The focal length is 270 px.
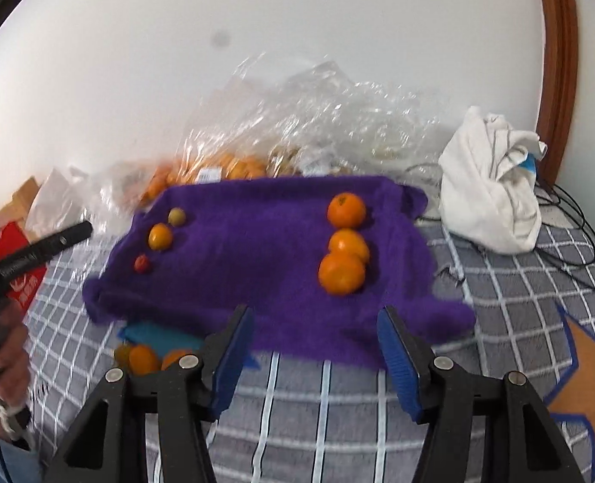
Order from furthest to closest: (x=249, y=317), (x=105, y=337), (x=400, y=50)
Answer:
(x=400, y=50) > (x=105, y=337) > (x=249, y=317)

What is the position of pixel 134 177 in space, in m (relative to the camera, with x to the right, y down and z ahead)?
(-0.298, -0.116, 0.408)

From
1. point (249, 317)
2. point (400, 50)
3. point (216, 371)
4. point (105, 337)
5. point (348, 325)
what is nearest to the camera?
point (216, 371)

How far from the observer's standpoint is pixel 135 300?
0.227 m

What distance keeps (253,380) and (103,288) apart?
0.656ft

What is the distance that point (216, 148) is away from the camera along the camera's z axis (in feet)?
1.375

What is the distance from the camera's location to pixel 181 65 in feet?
1.229

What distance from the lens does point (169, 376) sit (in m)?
0.065

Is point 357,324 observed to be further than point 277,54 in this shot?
No

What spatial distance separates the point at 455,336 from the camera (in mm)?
180

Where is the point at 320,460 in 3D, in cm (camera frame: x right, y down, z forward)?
(1.3, 15.1, 13.7)

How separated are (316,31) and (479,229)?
37.2 centimetres

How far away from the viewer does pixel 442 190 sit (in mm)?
281

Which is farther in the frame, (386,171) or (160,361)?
(386,171)

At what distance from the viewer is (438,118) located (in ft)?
1.073

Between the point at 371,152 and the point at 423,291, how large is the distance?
9.70 inches

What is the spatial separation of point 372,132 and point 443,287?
0.854 feet

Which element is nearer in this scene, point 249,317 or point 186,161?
point 249,317

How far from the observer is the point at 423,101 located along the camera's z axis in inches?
12.61

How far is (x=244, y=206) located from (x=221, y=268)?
0.108 m

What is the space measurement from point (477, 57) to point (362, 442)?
0.548 m

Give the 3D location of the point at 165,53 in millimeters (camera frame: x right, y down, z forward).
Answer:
(-253, -348, 354)

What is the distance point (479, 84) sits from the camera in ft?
1.060
